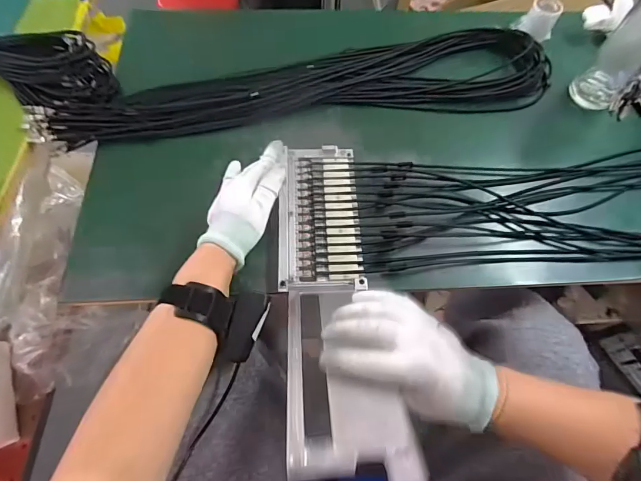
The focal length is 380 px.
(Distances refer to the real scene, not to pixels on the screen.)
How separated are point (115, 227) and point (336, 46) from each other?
18.93 inches

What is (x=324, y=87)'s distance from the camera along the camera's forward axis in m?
0.565

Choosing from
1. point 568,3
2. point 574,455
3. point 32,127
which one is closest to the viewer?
point 574,455

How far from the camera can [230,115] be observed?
21.20 inches

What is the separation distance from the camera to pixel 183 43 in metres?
0.589

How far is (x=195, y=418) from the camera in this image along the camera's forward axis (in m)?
0.379

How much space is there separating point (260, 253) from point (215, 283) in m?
0.083

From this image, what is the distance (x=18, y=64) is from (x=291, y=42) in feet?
1.328

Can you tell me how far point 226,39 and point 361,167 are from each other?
333mm

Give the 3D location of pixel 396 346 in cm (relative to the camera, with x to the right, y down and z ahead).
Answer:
(6.1, 8.6, 30.9)

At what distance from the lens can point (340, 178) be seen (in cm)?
49.7

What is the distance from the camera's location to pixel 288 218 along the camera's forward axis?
0.461 metres

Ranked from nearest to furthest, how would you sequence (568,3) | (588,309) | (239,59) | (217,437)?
(217,437) < (239,59) < (588,309) < (568,3)

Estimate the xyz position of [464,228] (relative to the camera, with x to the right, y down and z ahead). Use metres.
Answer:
(0.182, -0.015, 0.482)

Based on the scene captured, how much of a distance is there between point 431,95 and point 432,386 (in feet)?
1.498

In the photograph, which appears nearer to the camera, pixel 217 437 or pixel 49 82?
pixel 217 437

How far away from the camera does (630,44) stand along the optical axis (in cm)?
53.6

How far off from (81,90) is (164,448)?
457 millimetres

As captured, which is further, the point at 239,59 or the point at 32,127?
the point at 239,59

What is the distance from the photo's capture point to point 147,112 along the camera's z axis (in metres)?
0.519

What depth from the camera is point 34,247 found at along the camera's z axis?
28.42 inches

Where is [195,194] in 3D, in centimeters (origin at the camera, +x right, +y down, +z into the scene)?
(-20.2, -7.5, 61.6)

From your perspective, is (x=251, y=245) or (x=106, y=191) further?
(x=106, y=191)
